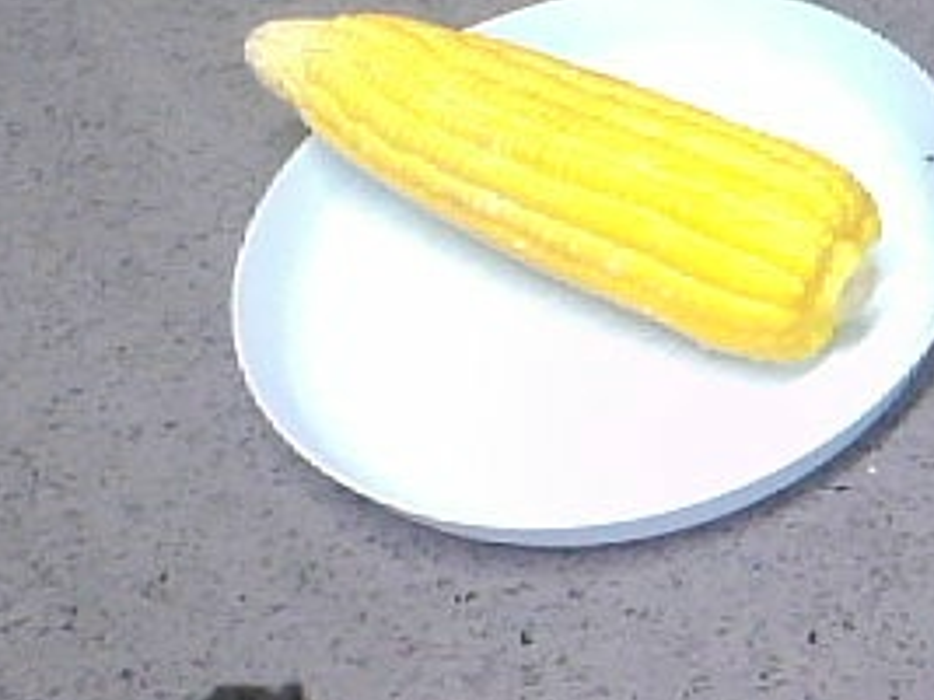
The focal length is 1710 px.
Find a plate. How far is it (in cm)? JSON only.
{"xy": [494, 404], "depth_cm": 40.4}
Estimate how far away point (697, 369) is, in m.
0.40
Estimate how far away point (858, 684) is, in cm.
34.6
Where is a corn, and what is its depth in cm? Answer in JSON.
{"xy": [659, 204], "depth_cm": 38.1}
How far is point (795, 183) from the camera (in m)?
0.38
